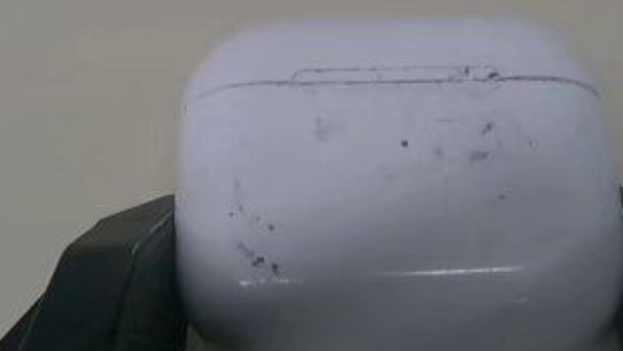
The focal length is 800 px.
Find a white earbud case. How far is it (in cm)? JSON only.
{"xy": [400, 199], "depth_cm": 8.1}
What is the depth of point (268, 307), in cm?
8.0
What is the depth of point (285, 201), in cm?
8.1
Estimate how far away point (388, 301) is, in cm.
8.0
